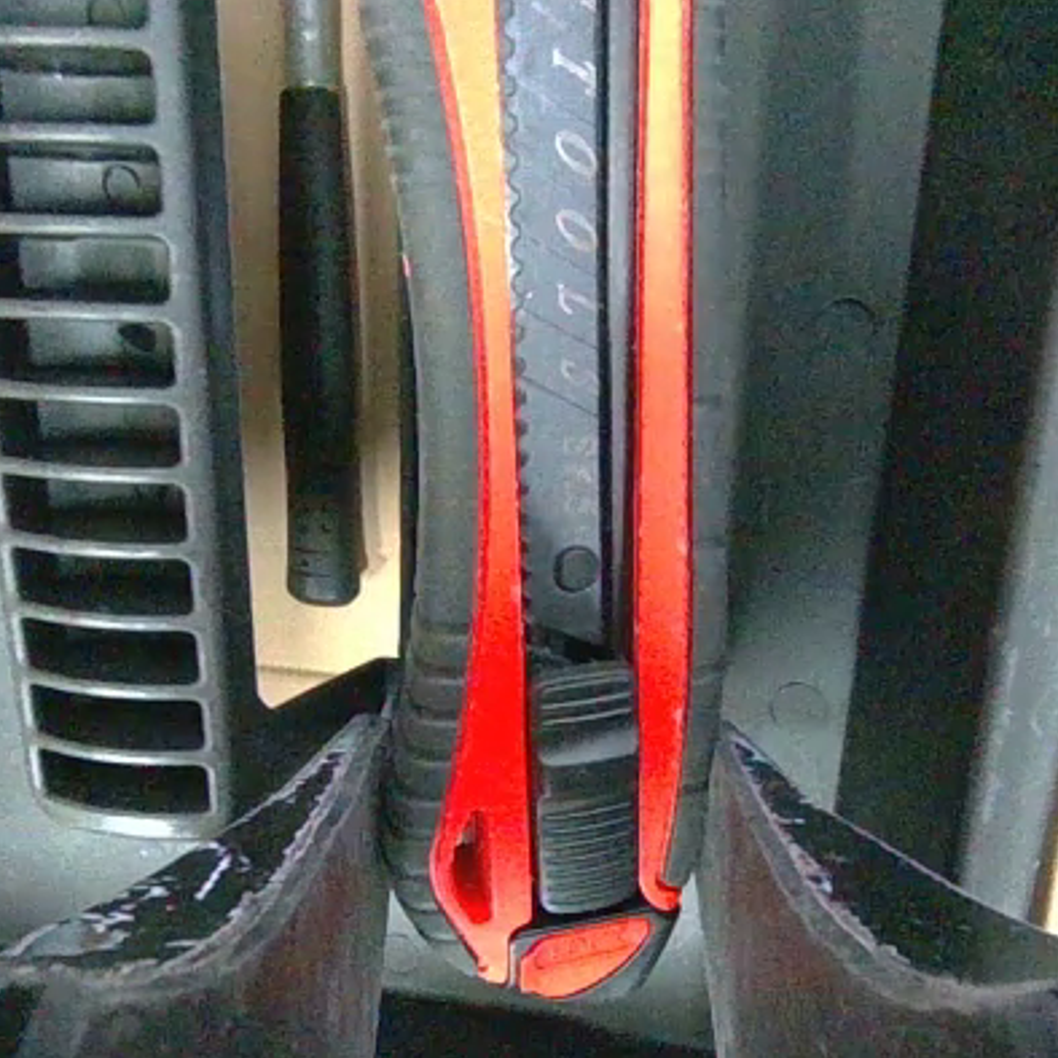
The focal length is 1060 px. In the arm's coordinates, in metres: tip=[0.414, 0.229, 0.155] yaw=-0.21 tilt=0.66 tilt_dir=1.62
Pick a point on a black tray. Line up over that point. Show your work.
Black tray: at (73, 361)
Going straight down, the gripper lands at: (551, 749)
Gap right in the image ≈ -0.041 m
Gap up in the image ≈ 0.055 m
Image right, in the arm's axes = (cos(yaw), sin(yaw)) = (cos(-0.21), sin(-0.21)) = (0.978, -0.208)
Image up, in the arm's axes = (-sin(yaw), cos(yaw)) = (0.208, 0.978)
Move = gap right · image right + gap up · image up = -0.041 · (0.978, -0.208) + 0.055 · (0.208, 0.978) = (-0.029, 0.062) m
Goal = tip + move = (0.414, 0.229) + (-0.029, 0.062) = (0.385, 0.291) m
Distance to move = √((-0.029)² + 0.062²) = 0.068 m
Lined up before moving (within 0.02 m)? 0.068 ≥ 0.02, so no
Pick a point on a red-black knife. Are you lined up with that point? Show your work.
Red-black knife: at (554, 441)
Going straight down, the gripper lands at: (551, 749)
Gap right in the image ≈ 0.007 m
Gap up in the image ≈ 0.045 m
Image right, in the arm's axes = (cos(yaw), sin(yaw)) = (cos(-0.21), sin(-0.21)) = (0.978, -0.208)
Image up, in the arm's axes = (-sin(yaw), cos(yaw)) = (0.208, 0.978)
Move = gap right · image right + gap up · image up = 0.007 · (0.978, -0.208) + 0.045 · (0.208, 0.978) = (0.016, 0.043) m
Goal = tip + move = (0.414, 0.229) + (0.016, 0.043) = (0.430, 0.272) m
Distance to move = √(0.016² + 0.043²) = 0.046 m
Lined up (within 0.02 m)? 0.046 ≥ 0.02, so no
